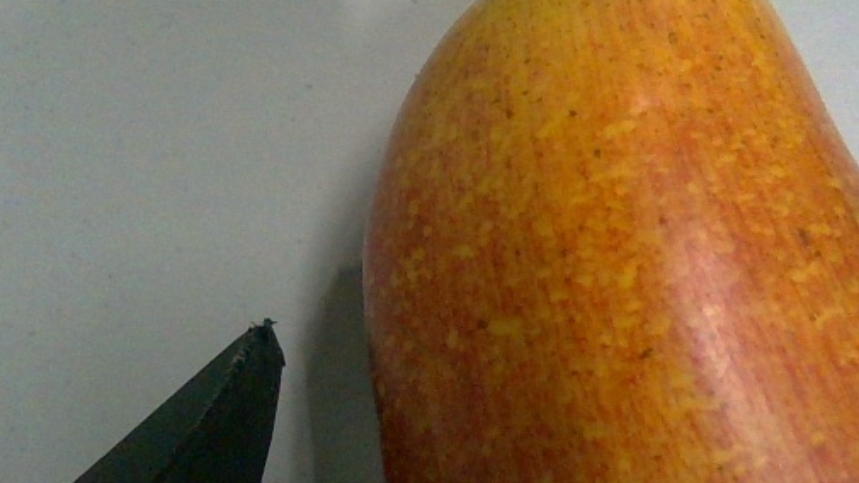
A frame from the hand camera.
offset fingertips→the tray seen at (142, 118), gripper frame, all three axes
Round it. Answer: 7 centimetres to the left / 2 centimetres up / 4 centimetres forward.
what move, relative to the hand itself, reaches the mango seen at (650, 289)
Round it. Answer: 0 centimetres to the right / 3 centimetres up / 3 centimetres back.
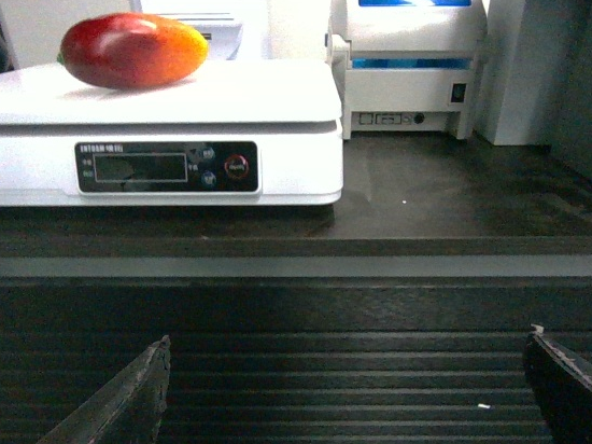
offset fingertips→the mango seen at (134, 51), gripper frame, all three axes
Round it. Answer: 14 centimetres to the left / 4 centimetres up / 29 centimetres forward.
